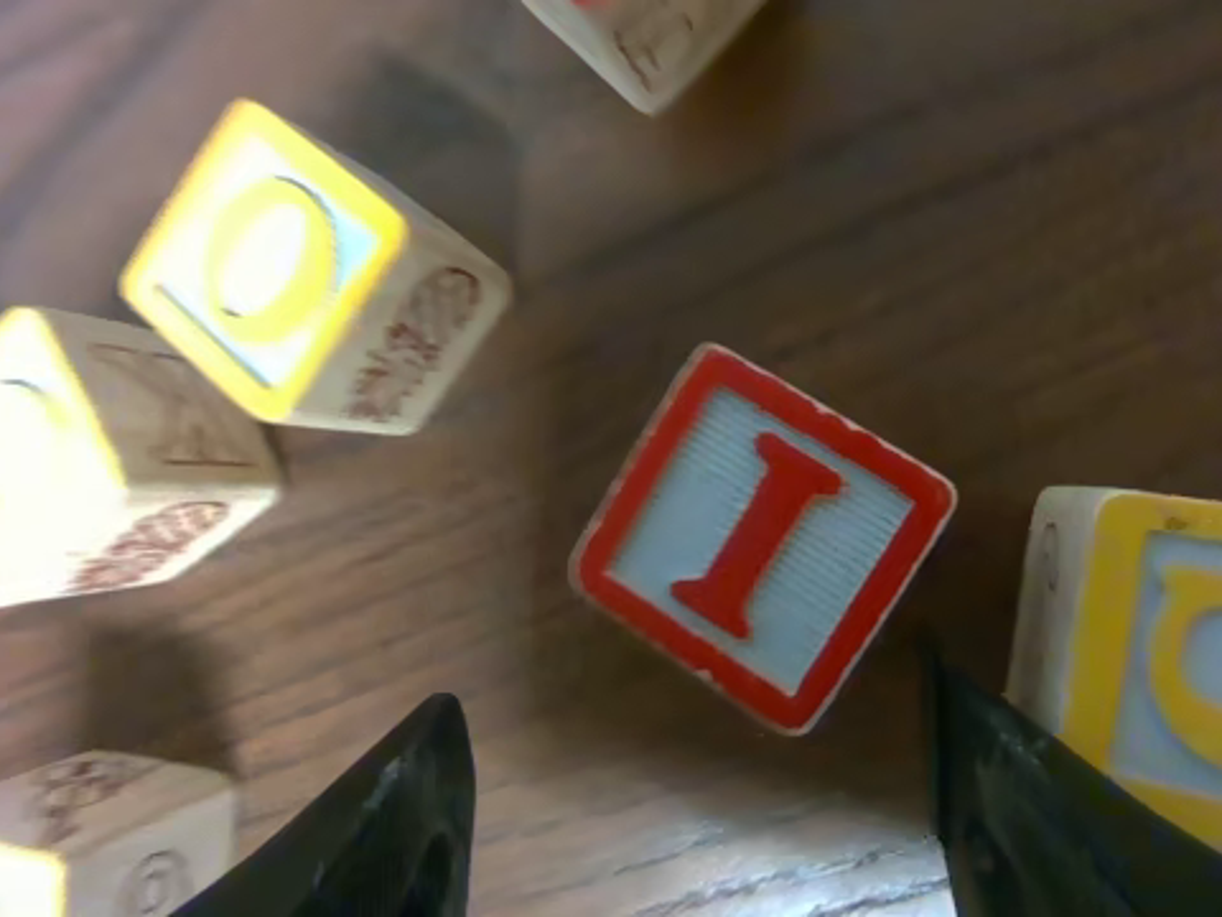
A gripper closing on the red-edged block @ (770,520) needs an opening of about 30mm.
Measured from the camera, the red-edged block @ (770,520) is 82mm away.
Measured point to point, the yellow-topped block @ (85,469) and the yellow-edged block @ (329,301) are 39mm apart.
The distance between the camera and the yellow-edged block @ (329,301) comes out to 94mm.
